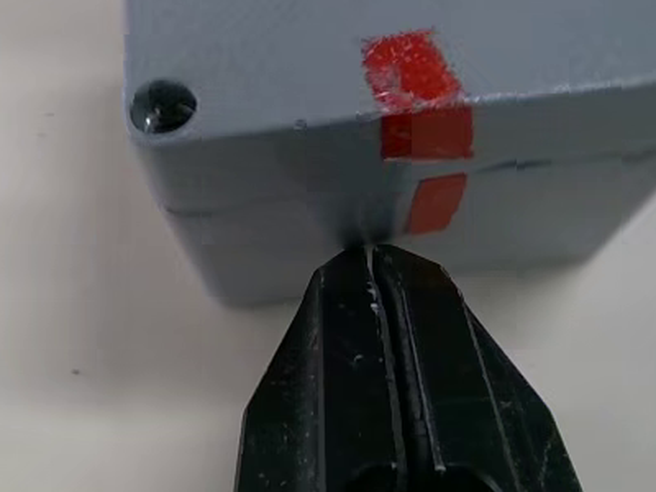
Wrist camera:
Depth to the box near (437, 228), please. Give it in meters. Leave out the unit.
0.095
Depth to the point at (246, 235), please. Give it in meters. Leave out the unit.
0.091
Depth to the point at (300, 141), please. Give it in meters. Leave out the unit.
0.072
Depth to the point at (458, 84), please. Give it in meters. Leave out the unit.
0.070
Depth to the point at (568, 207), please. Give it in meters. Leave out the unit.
0.096
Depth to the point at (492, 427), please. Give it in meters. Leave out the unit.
0.062
